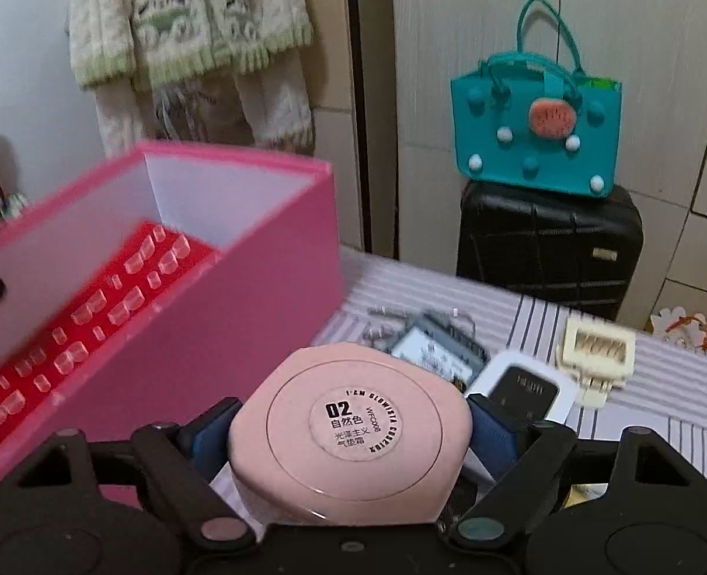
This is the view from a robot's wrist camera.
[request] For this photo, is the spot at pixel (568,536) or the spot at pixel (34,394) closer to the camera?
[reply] the spot at pixel (568,536)
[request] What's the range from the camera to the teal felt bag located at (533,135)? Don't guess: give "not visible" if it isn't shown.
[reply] approximately 68.0 cm
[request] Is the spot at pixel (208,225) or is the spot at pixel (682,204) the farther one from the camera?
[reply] the spot at pixel (682,204)
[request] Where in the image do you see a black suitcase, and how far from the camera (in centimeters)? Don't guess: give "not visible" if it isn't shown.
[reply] (549,246), 72.8 cm
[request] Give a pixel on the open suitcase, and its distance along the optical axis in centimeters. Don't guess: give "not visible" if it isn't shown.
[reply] not visible
